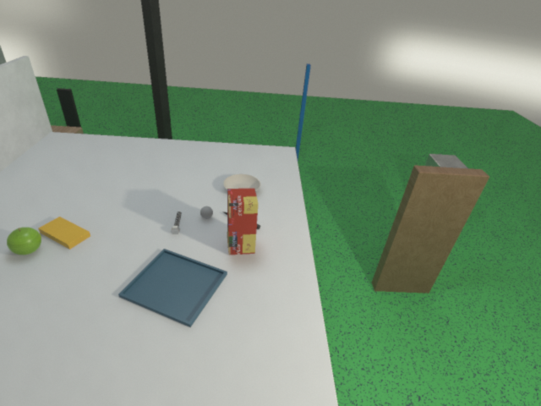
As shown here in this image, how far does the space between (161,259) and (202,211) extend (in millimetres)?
216

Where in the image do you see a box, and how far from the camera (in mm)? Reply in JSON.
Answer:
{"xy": [242, 221], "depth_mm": 939}

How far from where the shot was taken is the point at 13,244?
902mm

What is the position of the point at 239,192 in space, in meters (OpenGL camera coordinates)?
(-0.087, 0.030, -0.949)

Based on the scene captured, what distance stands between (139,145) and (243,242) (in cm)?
83.7

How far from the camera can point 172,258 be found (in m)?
0.975

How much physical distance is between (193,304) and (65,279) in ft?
1.146

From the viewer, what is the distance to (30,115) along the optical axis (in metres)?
1.426

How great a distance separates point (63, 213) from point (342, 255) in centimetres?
180.2

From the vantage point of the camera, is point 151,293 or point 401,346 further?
point 401,346

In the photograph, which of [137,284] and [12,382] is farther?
[137,284]

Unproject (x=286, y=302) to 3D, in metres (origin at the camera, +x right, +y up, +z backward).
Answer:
(0.043, -0.259, -0.882)

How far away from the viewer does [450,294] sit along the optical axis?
2192 millimetres

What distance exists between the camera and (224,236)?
107.4 cm

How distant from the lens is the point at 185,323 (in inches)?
31.45

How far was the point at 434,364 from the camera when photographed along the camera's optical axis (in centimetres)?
178.4

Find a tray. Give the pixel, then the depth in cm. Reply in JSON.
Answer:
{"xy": [174, 287], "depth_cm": 89.1}

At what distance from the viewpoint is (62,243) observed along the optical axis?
97.9 centimetres

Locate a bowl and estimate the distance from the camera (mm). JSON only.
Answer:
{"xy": [242, 182], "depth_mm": 1333}

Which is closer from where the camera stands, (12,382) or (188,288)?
(12,382)
